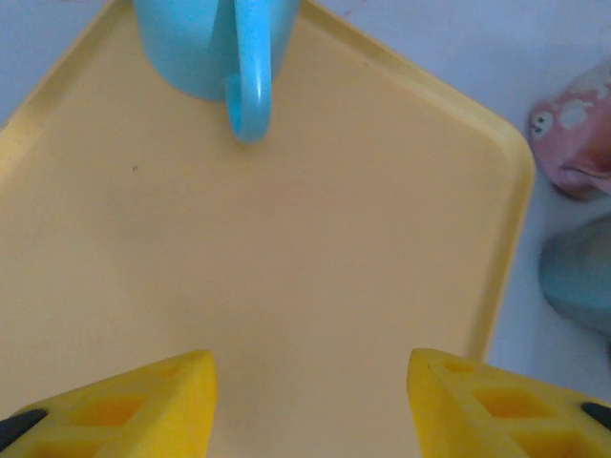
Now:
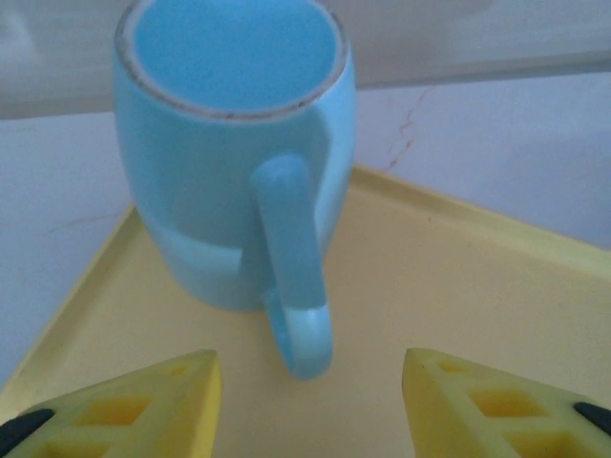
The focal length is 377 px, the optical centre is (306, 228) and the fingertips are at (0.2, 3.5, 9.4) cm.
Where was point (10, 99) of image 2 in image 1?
out of view
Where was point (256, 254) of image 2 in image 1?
[226, 26]
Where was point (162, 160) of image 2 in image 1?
out of view
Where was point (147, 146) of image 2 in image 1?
out of view
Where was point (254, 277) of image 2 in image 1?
[220, 55]
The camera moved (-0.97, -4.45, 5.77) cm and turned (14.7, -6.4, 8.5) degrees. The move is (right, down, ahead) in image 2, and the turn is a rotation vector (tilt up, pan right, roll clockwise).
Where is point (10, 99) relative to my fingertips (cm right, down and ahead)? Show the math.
Match in image 1: out of view, so can't triangulate
Depth by eye ≈ 20.7 cm
Right of the camera ≈ -16.5 cm
Down from the camera ≈ -7.2 cm
From the fingertips = (right, down, depth) - fingertips = (-16.5, -7.2, 20.7) - (0.2, 3.5, 9.4) = (-16.7, -10.7, 11.3) cm
Between the fingers? no
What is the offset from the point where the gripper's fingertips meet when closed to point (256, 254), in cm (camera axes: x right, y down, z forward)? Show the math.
Match in image 1: (226, 26)
Lens distortion: small
Without the rotation = (226, 26) rotated by (-14.7, 6.4, -8.5) degrees = (255, 149)
Parallax in y = 149 - 254 = -105 px
Pixels from centre = 149 - 228 = -79 px
Depth = (focal length × move down - pixels from centre × move ahead) / parallax = (377 × (-4.45) - (-79) × 5.77) / (-105) = (-1677.65 - (-455.83)) / (-105) = -1221.82 / (-105) = 11.6 cm
Right of the camera = (x - centre x) × depth / focal length = (256 - 306) × 11.6 / 377 = -1.5 cm
Down from the camera = (y - centre y) × depth / focal length = (254 - 228) × 11.6 / 377 = 0.8 cm
From the fingertips = (right, down, depth) - fingertips = (-1.5, 0.8, 11.6) - (0.2, 3.5, 9.4) = (-1.7, -2.7, 2.2) cm
Between the fingers? no
